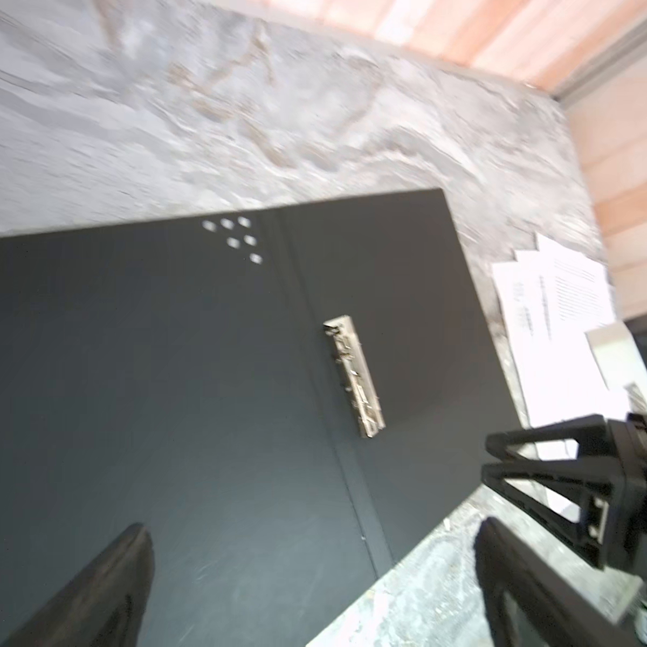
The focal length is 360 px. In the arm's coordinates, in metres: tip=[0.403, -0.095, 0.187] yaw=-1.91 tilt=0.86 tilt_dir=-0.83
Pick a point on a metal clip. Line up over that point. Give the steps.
Metal clip: pixel (339, 329)
Where the gripper would land: (184, 479)
Error right in the picture ≈ 0.121 m
Error up in the picture ≈ 0.112 m
Picture right, in the arm's axes = (cos(yaw), sin(yaw)) = (cos(-1.91), sin(-1.91)) = (-0.333, -0.943)
Picture up, in the arm's axes = (-sin(yaw), cos(yaw)) = (0.943, -0.333)
Move = error right · picture right + error up · picture up = 0.121 · (-0.333, -0.943) + 0.112 · (0.943, -0.333) = (0.065, -0.151) m
Target = tip + move = (0.403, -0.095) + (0.065, -0.151) = (0.468, -0.246) m
Distance to move = √(0.065² + (-0.151)²) = 0.164 m
Lined up before moving (within 0.02 m)? 0.164 ≥ 0.02, so no
